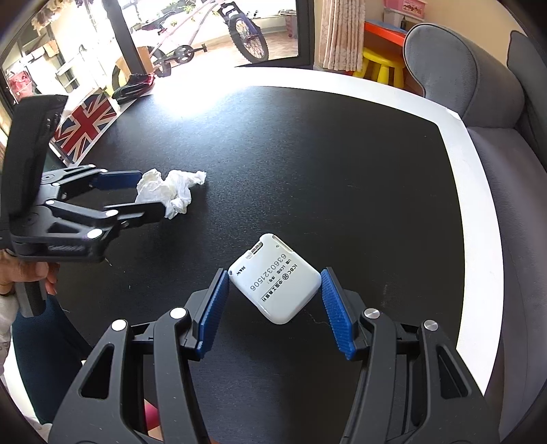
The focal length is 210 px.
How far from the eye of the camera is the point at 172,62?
105.1 centimetres

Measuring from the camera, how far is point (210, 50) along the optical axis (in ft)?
3.682

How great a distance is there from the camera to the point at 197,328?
71 millimetres

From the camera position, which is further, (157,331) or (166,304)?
(166,304)

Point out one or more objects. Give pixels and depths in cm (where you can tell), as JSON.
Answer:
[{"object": "Union Jack box", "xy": [85, 126]}, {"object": "bicycle", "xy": [246, 38]}, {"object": "tissue", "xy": [178, 191], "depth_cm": 18.4}]

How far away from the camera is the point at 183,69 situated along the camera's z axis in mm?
1130

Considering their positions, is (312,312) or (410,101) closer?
(312,312)

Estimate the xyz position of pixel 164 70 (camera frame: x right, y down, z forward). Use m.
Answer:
(-0.789, -1.093, 1.078)

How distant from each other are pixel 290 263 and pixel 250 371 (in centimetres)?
9.1

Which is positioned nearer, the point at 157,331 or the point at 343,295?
the point at 157,331

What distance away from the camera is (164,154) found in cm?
24.5

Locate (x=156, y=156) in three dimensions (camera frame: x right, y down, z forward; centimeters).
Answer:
(-16.1, -9.0, 24.7)

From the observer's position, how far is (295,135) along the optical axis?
232 millimetres

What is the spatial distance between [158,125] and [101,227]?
0.249 m

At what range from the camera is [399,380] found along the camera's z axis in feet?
0.339

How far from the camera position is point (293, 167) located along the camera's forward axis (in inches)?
8.21

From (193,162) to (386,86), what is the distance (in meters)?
0.357

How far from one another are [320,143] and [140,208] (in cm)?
19.4
